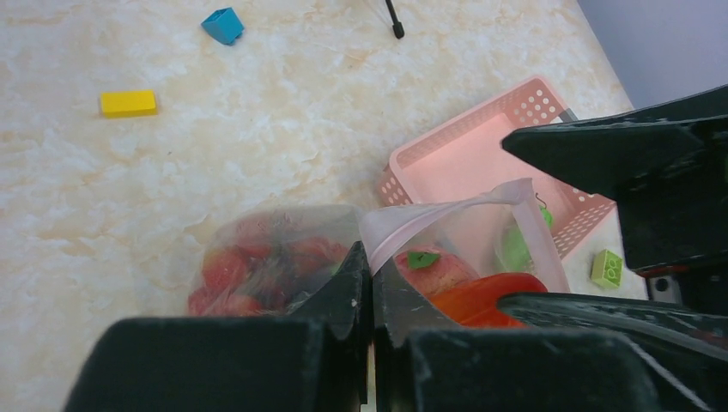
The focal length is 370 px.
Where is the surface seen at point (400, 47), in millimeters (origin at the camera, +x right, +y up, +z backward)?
(46, 241, -561)

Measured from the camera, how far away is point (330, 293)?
94 millimetres

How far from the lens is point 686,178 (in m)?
0.163

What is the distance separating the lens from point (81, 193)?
363 millimetres

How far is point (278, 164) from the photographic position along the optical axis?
1.438 ft

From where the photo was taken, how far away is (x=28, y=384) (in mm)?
306

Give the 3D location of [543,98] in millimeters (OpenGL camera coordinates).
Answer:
(244, 152, -518)

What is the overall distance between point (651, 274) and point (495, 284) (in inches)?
2.75

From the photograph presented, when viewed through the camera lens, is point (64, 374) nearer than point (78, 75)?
Yes

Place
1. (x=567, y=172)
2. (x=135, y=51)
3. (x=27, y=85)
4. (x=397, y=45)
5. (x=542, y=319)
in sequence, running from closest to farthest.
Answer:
(x=542, y=319), (x=567, y=172), (x=27, y=85), (x=135, y=51), (x=397, y=45)

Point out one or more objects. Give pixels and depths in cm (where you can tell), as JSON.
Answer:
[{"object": "pink basket", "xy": [456, 129], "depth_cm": 47.6}, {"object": "mango", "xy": [480, 296]}, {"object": "zip-top bag", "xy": [275, 237]}, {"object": "yellow block", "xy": [129, 104], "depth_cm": 39.4}, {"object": "blue block", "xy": [224, 23], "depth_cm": 45.0}, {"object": "pink fruit", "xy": [426, 268], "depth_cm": 24.1}]

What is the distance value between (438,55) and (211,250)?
0.441 metres

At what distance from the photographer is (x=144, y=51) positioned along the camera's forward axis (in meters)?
0.431

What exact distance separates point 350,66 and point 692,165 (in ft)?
1.430

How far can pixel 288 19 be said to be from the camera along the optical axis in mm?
513

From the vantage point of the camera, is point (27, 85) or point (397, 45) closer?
point (27, 85)

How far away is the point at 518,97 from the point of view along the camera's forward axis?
1.781ft

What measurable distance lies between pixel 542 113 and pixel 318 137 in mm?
324
